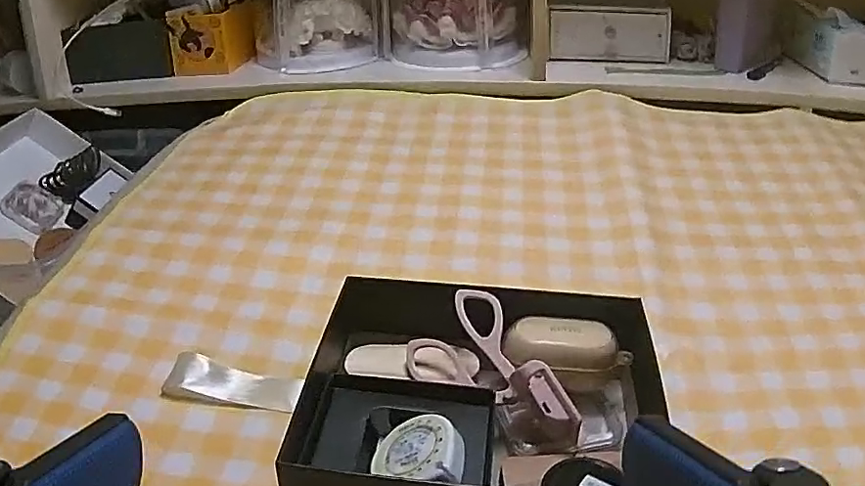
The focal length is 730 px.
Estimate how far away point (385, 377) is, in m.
0.466
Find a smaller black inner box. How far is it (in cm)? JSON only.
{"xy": [343, 422], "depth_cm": 42.0}
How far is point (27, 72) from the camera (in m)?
1.004
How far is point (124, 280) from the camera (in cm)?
59.0
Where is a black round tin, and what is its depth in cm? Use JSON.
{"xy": [576, 471], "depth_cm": 37.0}
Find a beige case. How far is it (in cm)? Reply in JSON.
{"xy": [566, 340], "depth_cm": 44.7}
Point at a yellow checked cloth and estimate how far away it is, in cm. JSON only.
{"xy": [725, 222], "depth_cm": 64.4}
